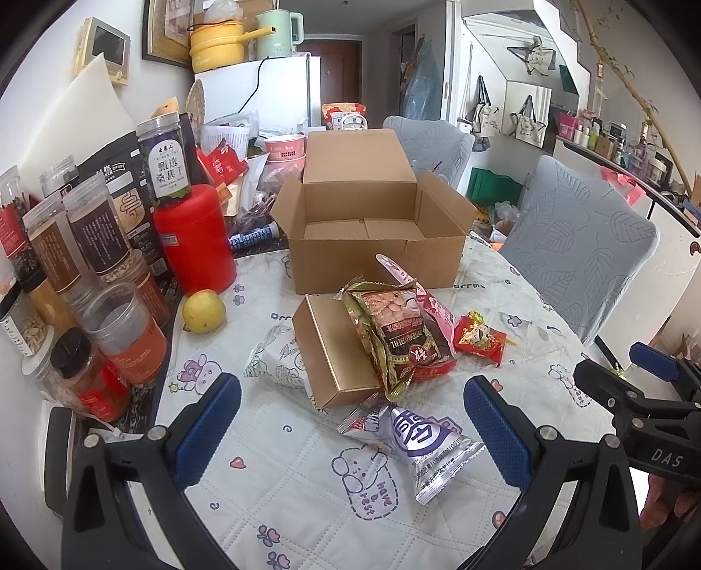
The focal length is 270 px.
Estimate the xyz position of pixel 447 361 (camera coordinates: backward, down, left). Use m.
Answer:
(-0.251, 0.064, -0.098)

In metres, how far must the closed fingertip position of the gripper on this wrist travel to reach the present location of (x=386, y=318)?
0.097

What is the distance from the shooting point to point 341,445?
219mm

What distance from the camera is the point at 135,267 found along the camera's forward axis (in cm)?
24.6

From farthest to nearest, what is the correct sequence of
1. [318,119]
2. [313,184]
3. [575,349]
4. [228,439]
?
[318,119]
[313,184]
[575,349]
[228,439]

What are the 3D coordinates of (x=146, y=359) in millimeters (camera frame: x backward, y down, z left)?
(-232, 70, 226)

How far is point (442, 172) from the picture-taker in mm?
687

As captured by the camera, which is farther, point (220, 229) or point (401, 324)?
point (220, 229)

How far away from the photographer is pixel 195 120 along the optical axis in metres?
0.550

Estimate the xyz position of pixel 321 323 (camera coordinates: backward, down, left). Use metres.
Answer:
(-0.233, 0.024, 0.024)

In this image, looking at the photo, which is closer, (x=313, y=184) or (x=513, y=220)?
(x=313, y=184)

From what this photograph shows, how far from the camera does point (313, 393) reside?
0.717 ft

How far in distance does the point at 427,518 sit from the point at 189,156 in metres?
0.570

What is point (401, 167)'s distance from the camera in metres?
0.523

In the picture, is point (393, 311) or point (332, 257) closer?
point (393, 311)

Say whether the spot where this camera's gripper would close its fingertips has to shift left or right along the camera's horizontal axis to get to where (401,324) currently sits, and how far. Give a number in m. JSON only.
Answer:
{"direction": "right", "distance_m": 0.044}

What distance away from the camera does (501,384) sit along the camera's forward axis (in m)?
0.247

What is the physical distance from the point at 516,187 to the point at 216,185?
2298 millimetres

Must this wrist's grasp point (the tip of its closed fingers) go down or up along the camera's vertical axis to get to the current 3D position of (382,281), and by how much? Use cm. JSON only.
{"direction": "up", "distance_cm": 5.5}

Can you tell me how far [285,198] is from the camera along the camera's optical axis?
14.47 inches

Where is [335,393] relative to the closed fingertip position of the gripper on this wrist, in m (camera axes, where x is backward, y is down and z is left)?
(-0.064, 0.038, 0.010)

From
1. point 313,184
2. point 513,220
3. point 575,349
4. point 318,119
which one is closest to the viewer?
point 575,349

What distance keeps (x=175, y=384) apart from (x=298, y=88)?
108.6 cm

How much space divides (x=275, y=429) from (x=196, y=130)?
2.380 feet

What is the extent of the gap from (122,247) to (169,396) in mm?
176

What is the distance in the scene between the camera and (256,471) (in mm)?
193

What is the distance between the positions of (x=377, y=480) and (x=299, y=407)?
0.105m
